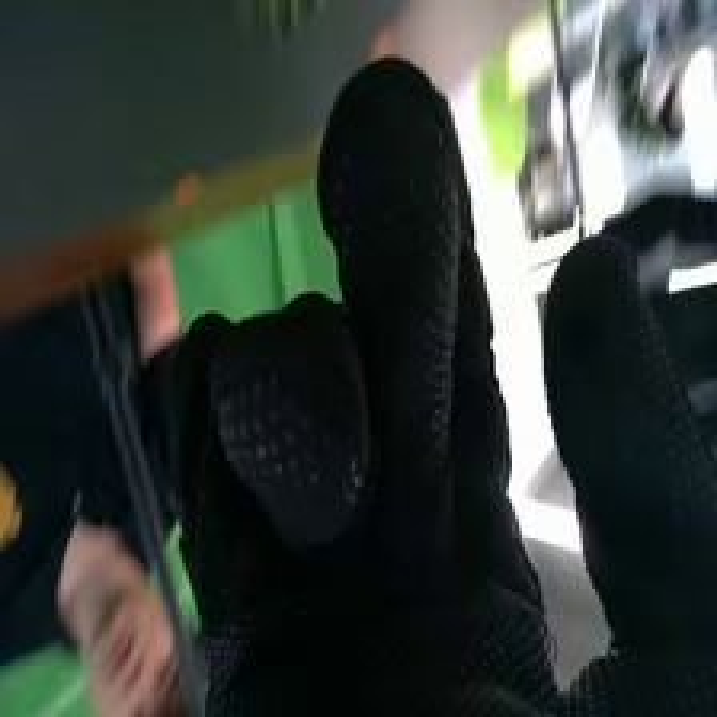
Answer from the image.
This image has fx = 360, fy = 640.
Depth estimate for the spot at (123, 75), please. Approximately 0.191 m.
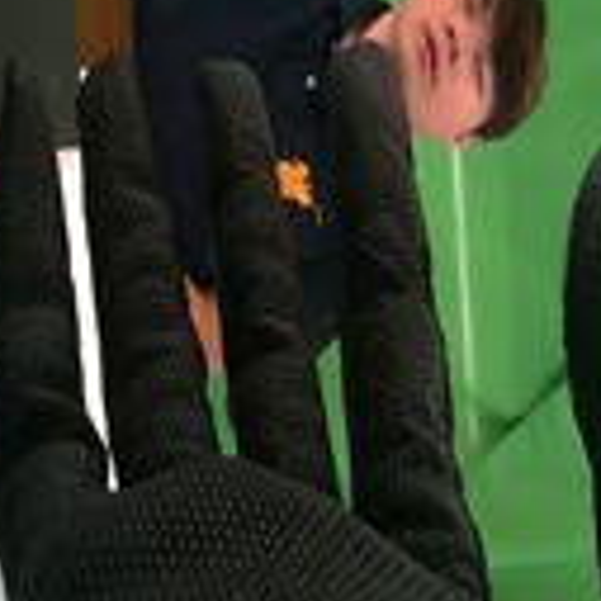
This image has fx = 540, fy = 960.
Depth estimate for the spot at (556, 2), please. Approximately 1.499 m.
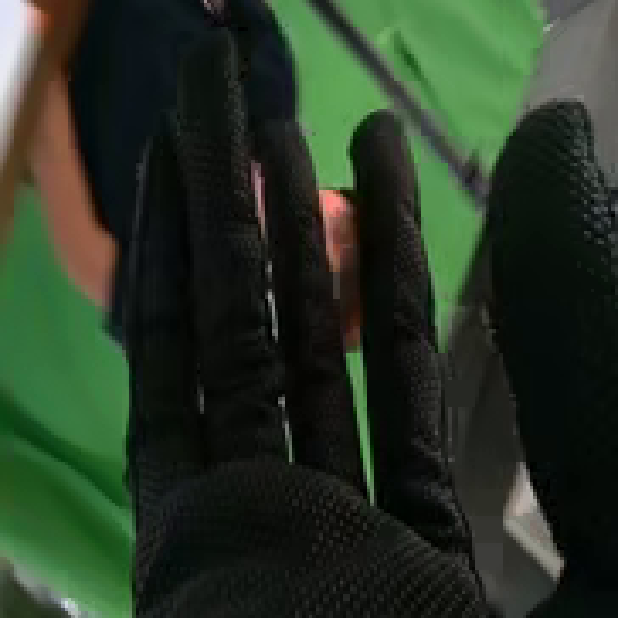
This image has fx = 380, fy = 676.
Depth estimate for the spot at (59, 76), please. Approximately 0.381 m.
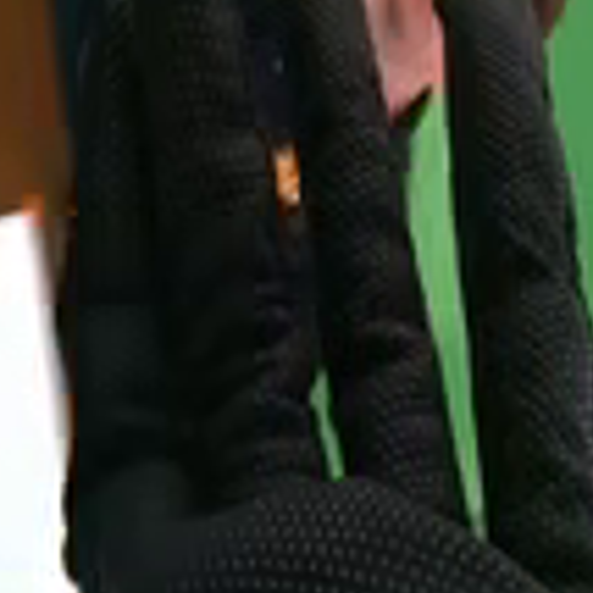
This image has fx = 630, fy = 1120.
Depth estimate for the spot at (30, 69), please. Approximately 0.442 m.
